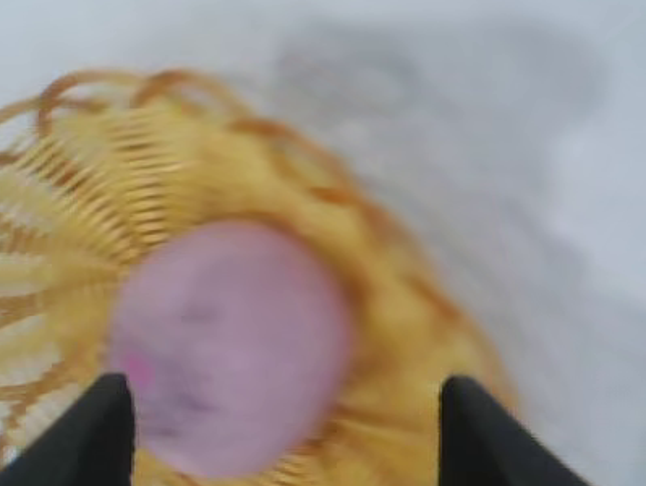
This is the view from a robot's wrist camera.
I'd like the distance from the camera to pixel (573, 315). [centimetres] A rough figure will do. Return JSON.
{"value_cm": 24}
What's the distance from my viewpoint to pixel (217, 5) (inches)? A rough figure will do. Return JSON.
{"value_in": 10}
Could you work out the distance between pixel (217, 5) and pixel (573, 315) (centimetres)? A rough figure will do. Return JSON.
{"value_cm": 14}
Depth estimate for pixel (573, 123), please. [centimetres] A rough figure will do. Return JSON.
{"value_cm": 23}
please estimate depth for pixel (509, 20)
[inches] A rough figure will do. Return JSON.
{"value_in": 9}
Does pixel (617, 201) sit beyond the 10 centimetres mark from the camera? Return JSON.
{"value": true}
